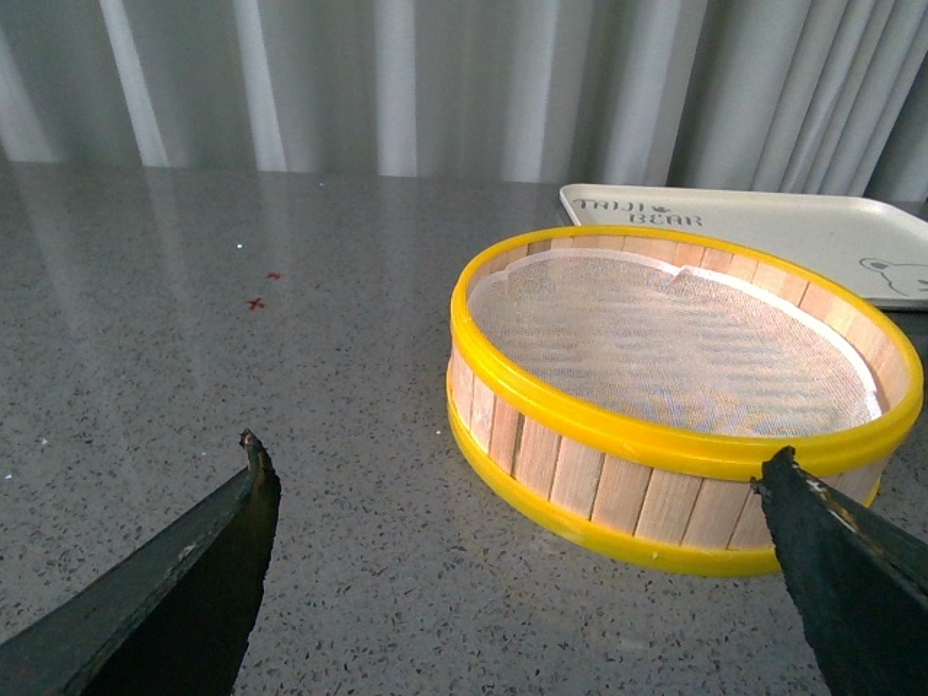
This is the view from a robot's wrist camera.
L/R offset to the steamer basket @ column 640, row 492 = 5.7 centimeters to the right.
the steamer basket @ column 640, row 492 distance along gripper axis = 8.3 centimeters.
